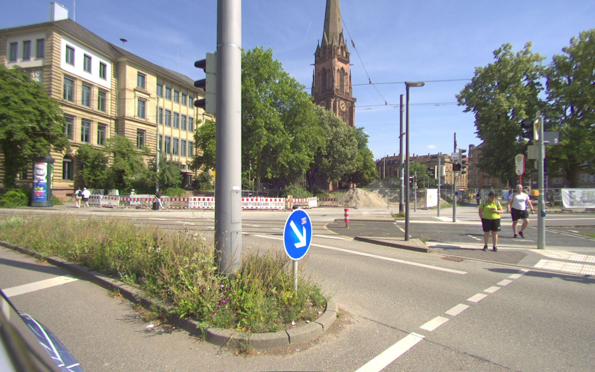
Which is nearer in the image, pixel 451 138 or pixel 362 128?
pixel 451 138

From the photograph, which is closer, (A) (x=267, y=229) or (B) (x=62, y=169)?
(A) (x=267, y=229)

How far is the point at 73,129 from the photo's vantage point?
37.6 m

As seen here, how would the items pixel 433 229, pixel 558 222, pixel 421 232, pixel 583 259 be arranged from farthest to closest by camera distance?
pixel 558 222
pixel 433 229
pixel 421 232
pixel 583 259

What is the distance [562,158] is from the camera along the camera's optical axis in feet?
127

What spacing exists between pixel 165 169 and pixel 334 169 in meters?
25.6

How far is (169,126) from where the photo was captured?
169 ft

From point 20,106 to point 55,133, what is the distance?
343cm

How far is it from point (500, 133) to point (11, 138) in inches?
2013

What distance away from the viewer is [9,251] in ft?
24.5

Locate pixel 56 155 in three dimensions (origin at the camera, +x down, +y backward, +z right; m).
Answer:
(-3.26, -35.10, -26.82)

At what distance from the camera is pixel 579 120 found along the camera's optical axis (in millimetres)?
37576

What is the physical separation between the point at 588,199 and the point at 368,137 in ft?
186

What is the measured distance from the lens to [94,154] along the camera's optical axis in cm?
3668

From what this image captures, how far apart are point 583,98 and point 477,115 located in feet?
37.8

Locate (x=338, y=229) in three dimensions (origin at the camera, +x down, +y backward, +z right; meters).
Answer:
(1.81, -12.91, 1.90)

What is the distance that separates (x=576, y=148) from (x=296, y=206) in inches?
1886

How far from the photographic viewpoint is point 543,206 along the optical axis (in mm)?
8244

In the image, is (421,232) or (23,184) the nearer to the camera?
(421,232)

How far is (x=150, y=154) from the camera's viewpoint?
3912 cm

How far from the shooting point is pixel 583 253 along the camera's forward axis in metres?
7.54

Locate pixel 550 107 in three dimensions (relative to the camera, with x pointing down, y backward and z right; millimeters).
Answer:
(-8677, -35490, 29610)

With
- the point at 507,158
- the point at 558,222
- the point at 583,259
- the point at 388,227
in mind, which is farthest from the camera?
the point at 507,158
